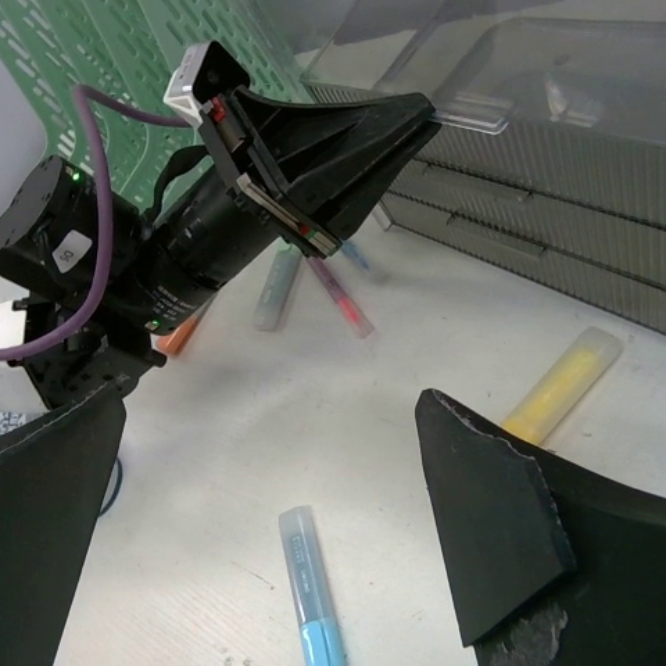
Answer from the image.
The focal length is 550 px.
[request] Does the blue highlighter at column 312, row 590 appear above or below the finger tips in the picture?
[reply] The blue highlighter at column 312, row 590 appears below the finger tips in the picture.
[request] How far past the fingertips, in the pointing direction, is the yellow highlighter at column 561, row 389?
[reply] 98 millimeters in the pointing direction.
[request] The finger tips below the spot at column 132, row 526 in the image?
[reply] No.
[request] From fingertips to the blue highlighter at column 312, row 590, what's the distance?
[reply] My estimate: 238 millimeters.
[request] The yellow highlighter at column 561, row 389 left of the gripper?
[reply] No
